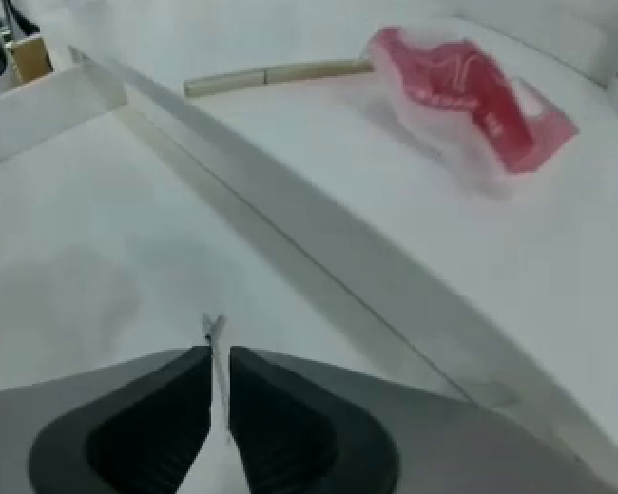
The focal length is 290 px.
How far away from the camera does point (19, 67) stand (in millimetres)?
484

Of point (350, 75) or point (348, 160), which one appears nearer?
point (348, 160)

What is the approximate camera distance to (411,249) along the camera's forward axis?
0.279 feet

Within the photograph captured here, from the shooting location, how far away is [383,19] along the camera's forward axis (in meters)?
0.277

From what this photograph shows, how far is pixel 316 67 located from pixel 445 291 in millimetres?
130

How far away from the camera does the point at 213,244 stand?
224mm

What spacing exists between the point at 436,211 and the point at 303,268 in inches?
5.59

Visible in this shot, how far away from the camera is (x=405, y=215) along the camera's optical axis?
0.092 m

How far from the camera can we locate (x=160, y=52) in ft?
0.501

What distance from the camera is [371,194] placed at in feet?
0.310

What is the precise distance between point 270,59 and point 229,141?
8.2 centimetres

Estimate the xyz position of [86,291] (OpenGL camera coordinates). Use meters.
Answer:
(-0.165, -0.040, -0.176)

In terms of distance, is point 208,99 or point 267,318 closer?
point 208,99

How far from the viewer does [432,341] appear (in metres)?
0.186

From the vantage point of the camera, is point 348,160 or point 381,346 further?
point 381,346

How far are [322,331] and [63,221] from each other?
248 millimetres

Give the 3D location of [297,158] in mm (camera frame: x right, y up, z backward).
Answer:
(-3, 31, -99)
